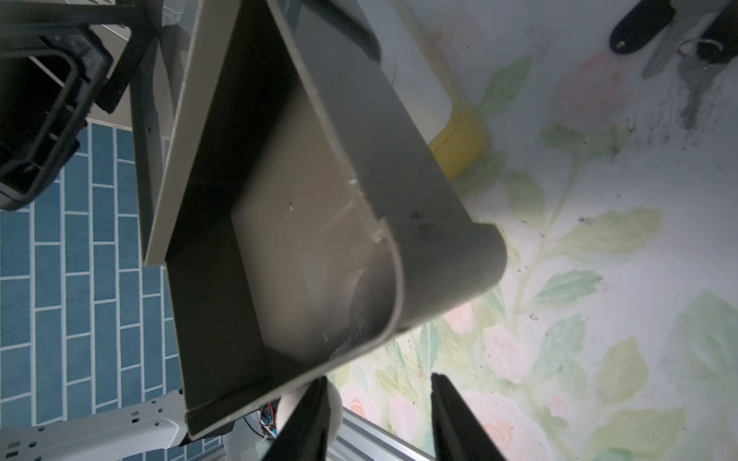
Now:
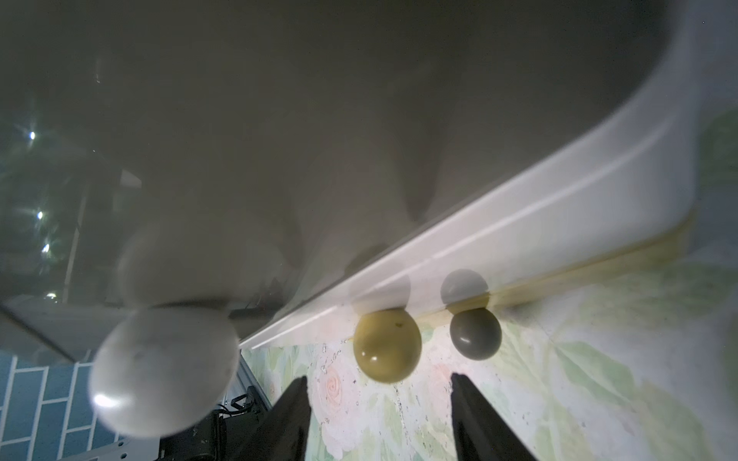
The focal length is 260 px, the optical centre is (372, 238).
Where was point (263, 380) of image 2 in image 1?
hidden
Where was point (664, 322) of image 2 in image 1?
[485, 184]
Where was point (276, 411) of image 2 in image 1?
on the gripper
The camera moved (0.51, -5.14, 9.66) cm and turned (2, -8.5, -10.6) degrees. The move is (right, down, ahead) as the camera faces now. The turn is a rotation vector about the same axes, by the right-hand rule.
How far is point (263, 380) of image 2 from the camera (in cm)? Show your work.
In image 1: hidden, so can't triangulate
Depth ≈ 50.9 cm
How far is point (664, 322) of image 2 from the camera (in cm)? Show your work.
In image 1: (485, 184)
Lens distortion: small
Without the rotation = (485, 184) rotated by (-2, 8.5, 10.6) degrees = (542, 216)
Disparity in x = 542 - 664 = -122 px
Pixels from centre = 542 - 372 = 170 px
Depth = (focal length · move right - pixels from centre · move ahead) / disparity = (260 · 0.51 - 170 · 9.66) / (-122) = (132.6 - 1642.2) / (-122) = -1509.6 / (-122) = 12.4 cm
